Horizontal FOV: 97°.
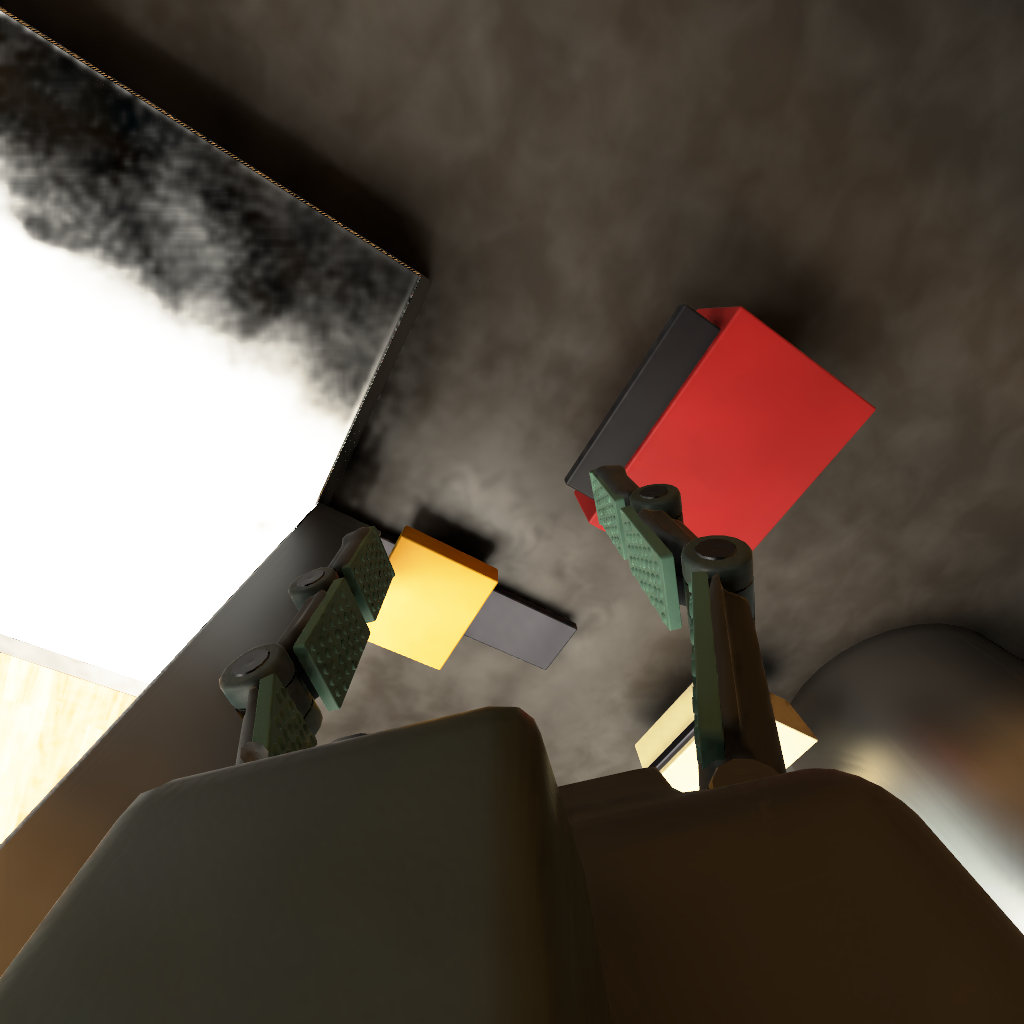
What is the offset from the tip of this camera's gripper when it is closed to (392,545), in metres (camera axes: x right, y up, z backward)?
(-0.096, -0.018, -0.221)

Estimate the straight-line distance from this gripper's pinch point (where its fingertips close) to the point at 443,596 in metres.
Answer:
0.22

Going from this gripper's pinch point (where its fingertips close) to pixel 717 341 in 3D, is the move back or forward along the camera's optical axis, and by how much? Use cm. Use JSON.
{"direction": "forward", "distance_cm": 9.6}

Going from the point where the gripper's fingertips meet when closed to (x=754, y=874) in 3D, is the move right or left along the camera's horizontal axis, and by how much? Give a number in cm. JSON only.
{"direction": "right", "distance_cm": 2.9}

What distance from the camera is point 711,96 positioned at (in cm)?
29.3

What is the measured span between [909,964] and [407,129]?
39.5 cm

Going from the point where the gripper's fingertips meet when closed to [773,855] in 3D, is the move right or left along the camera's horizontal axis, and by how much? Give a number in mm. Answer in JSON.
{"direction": "right", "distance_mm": 31}

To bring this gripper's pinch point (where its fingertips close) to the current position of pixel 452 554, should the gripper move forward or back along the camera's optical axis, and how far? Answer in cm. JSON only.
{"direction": "forward", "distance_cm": 20.4}

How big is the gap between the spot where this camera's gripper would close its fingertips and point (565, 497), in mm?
236

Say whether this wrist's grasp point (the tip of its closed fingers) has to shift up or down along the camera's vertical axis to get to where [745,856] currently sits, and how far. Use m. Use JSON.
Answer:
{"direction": "down", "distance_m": 0.018}

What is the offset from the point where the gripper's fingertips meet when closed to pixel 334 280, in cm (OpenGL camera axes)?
(-9.9, 15.2, -9.9)

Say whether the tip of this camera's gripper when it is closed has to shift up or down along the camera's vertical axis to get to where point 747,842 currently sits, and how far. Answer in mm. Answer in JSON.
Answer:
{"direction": "down", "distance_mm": 17}

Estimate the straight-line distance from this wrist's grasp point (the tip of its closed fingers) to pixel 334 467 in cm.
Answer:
19.4

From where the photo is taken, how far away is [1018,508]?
16.86 inches

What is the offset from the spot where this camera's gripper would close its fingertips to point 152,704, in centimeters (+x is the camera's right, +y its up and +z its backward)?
(-11.7, -5.6, 1.5)

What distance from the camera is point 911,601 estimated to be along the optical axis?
0.47m

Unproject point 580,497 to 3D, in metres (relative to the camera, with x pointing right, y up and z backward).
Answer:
(0.053, 0.011, -0.345)

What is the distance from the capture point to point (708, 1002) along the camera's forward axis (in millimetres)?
31

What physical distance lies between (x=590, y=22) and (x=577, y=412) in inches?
9.41

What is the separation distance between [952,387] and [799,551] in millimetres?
180
